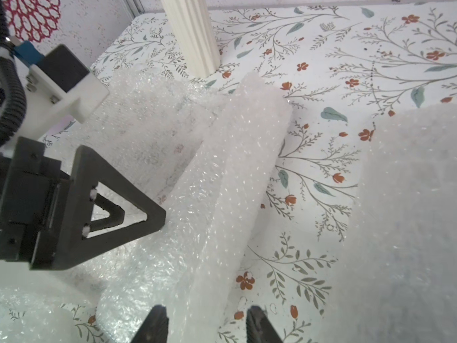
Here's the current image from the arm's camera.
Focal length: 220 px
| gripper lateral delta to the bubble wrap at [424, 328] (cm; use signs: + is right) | 10.9 |
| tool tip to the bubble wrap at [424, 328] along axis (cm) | 1.0 |
